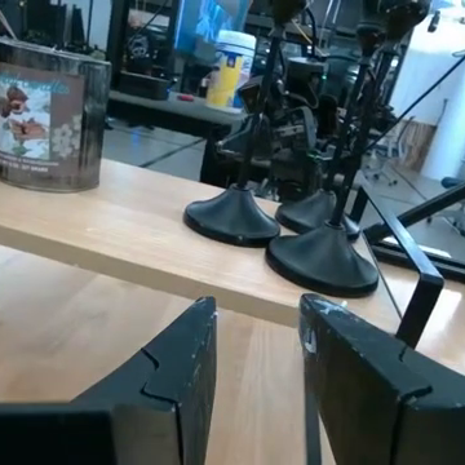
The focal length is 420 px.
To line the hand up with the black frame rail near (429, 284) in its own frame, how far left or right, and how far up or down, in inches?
Go 3.3 in right and 1.1 in down.
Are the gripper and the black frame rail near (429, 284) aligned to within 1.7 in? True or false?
false
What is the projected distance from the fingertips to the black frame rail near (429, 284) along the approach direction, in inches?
Still 2.8 in.
